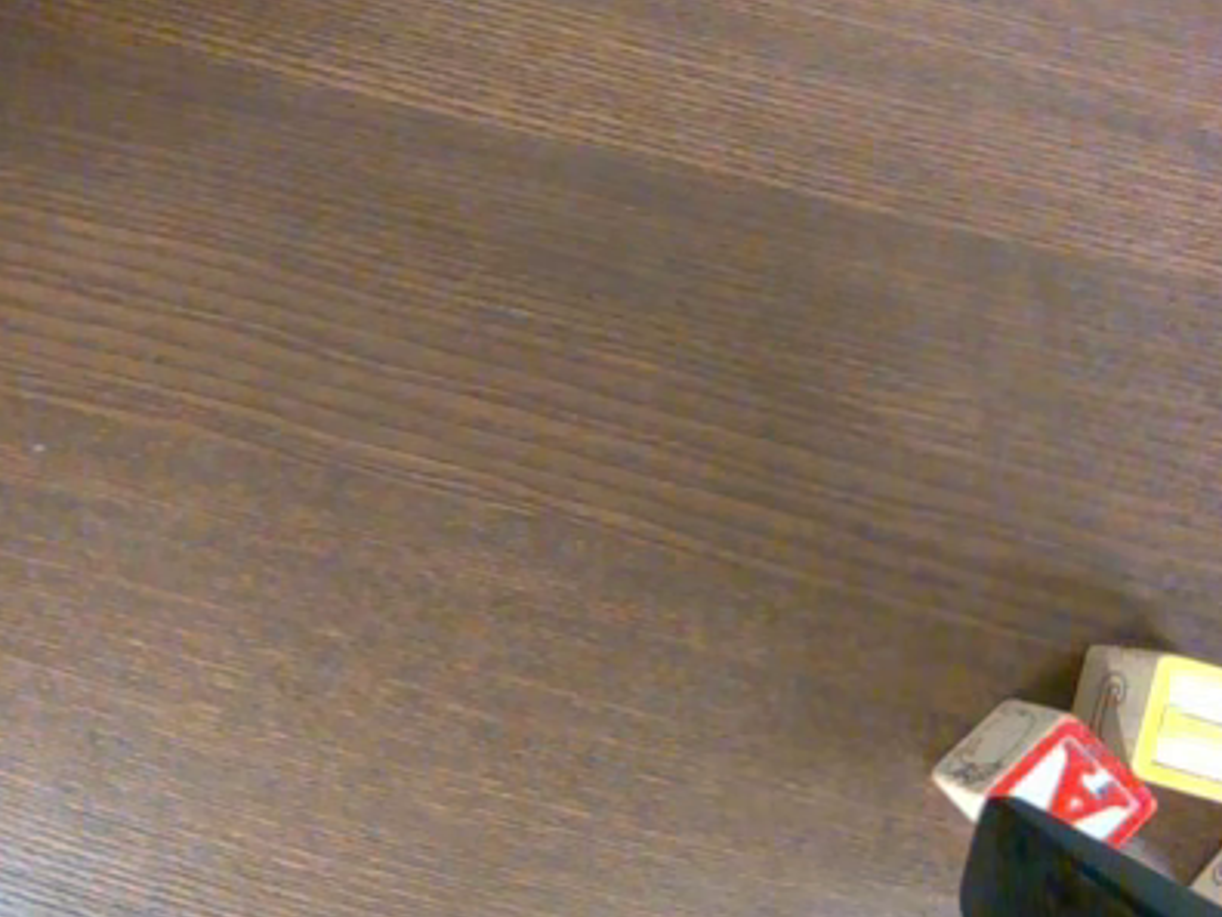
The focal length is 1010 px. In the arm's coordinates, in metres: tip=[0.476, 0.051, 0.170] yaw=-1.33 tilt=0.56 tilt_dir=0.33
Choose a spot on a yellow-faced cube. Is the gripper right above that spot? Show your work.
Yellow-faced cube: at (1189, 717)
Where the gripper would land: (511, 700)
Offset right in the image: about 0.160 m
Offset up in the image: about 0.001 m
Image right, in the arm's axes = (cos(yaw), sin(yaw)) = (cos(-1.33), sin(-1.33)) = (0.238, -0.971)
Image up, in the arm's axes = (-sin(yaw), cos(yaw)) = (0.971, 0.238)
Move = offset right * image right + offset up * image up = 0.160 * (0.238, -0.971) + 0.001 * (0.971, 0.238) = (0.039, -0.155) m
Goal = tip + move = (0.476, 0.051) + (0.039, -0.155) = (0.515, -0.104) m
Length of the move = sqrt(0.039^2 + (-0.155)^2) = 0.160 m
Lined up (within 0.02 m)? 0.160 >= 0.02, so no
